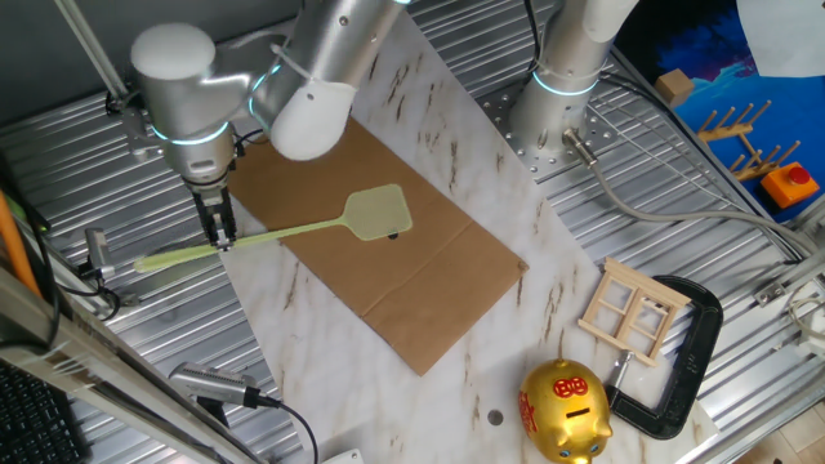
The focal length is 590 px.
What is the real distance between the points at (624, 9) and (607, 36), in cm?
5.5
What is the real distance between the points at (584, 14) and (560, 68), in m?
0.129
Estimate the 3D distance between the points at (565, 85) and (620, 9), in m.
0.171
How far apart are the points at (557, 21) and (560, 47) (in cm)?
4.2
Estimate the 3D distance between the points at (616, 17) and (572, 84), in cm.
14.9
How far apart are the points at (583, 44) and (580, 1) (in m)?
0.087
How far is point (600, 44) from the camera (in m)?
0.978
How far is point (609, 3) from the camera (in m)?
0.883
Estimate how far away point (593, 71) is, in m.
1.039
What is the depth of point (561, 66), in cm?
102.4
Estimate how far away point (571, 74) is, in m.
1.032
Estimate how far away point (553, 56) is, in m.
1.018
